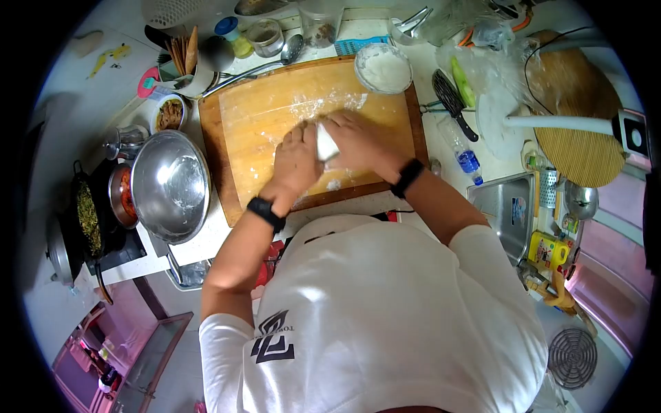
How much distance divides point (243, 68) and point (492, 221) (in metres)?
1.245

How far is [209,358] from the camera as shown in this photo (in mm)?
185

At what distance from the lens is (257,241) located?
30.8 centimetres

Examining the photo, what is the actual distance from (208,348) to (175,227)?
18.32 inches

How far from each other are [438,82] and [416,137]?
20.1 cm

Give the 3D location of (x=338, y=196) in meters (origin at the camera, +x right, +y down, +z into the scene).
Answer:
(0.003, -0.064, 0.540)

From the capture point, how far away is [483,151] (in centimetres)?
54.8

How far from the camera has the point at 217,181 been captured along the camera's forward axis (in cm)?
48.9

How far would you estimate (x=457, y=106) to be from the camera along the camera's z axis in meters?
0.489

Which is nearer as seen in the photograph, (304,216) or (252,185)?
(252,185)

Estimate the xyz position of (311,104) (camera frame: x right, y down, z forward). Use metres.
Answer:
(-0.060, -0.273, 0.439)

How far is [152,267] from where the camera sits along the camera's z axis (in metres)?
0.561

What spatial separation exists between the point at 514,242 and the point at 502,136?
596 millimetres

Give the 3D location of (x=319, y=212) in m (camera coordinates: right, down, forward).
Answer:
(-0.048, -0.024, 0.574)

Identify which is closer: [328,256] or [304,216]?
[328,256]

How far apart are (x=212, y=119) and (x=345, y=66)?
14.44 inches

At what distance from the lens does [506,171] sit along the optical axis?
591 millimetres

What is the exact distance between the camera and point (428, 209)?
1.081ft

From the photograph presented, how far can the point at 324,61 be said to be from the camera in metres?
0.419

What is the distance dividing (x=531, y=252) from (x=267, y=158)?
1190 mm
